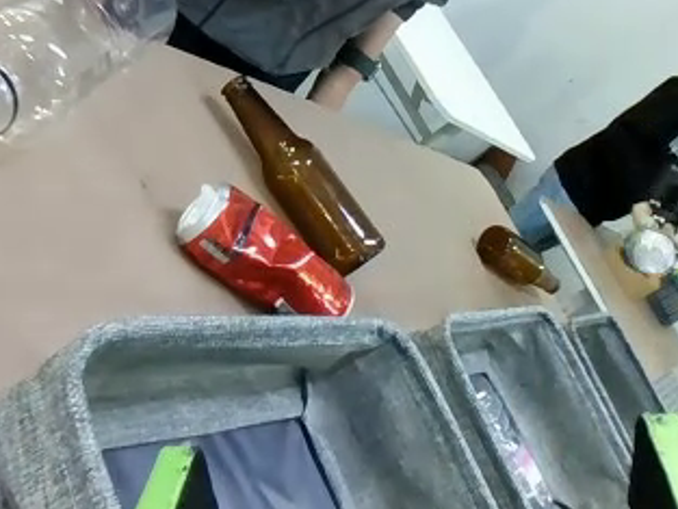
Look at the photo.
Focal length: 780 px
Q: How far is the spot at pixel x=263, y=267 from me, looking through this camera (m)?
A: 0.513 metres
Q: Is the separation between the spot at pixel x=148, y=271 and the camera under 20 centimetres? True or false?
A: false
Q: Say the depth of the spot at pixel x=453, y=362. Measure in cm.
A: 54.1 centimetres
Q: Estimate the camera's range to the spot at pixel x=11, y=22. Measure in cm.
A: 40.0 centimetres
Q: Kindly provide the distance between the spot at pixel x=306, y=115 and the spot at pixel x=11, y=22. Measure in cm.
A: 43.0 centimetres
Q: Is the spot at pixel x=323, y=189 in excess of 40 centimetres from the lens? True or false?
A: true
